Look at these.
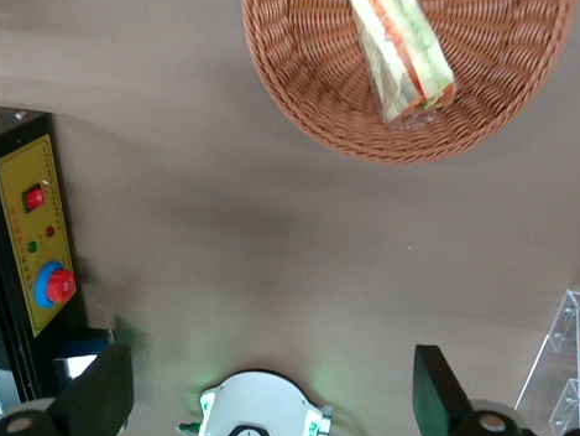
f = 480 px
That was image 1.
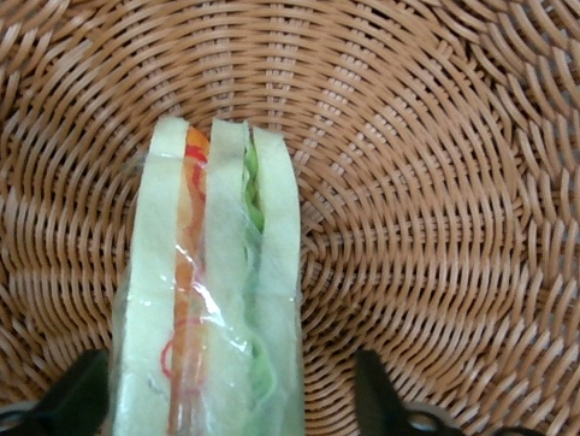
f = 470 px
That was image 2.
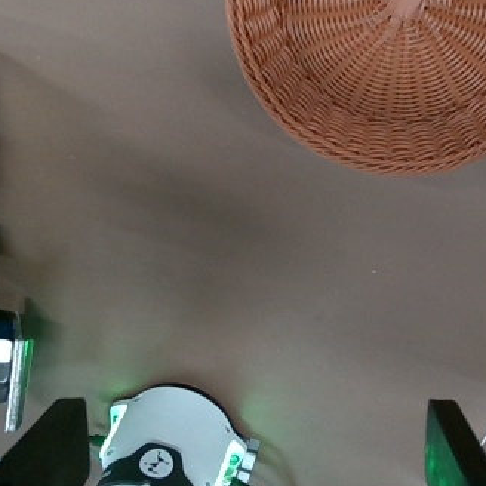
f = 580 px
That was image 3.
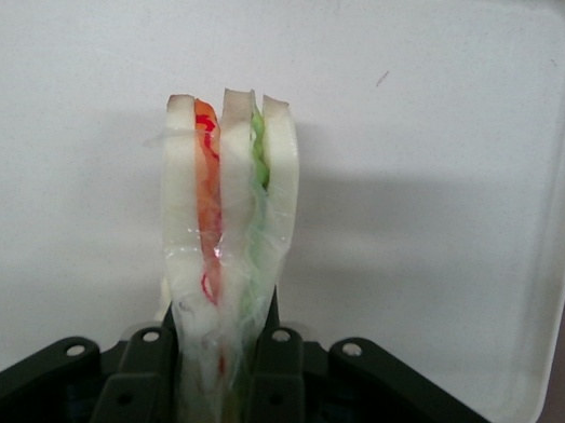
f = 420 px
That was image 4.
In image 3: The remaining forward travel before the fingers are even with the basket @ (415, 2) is thirty-seven centimetres.
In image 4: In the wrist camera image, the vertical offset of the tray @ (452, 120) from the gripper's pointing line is seven centimetres up.
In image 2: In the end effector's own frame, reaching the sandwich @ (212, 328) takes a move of zero centimetres to the left, three centimetres up and four centimetres back.
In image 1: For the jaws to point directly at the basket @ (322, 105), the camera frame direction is up.
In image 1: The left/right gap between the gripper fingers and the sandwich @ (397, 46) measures nine centimetres to the right.
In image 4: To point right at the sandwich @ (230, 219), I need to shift zero centimetres to the right and four centimetres up.
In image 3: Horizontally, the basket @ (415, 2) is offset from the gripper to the right.
